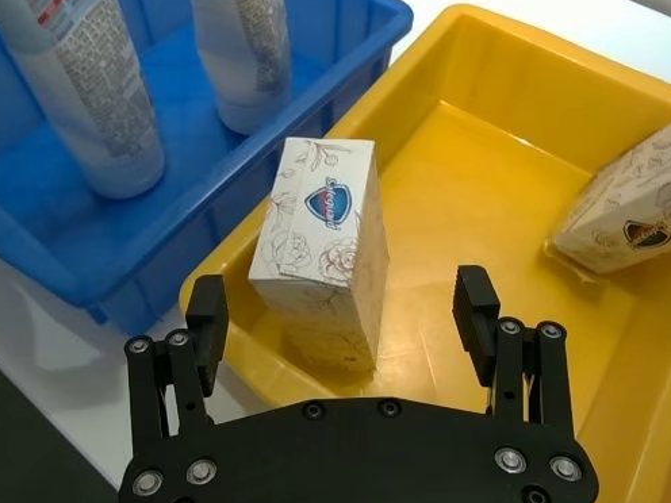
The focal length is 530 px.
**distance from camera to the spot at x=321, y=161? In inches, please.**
7.1 inches

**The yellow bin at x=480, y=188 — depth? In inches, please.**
12.2 inches

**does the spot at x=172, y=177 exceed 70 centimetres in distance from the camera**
no

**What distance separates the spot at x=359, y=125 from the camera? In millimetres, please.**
247 millimetres

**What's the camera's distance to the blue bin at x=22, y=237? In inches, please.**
8.4 inches

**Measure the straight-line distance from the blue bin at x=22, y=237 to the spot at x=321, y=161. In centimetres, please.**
13.1 centimetres

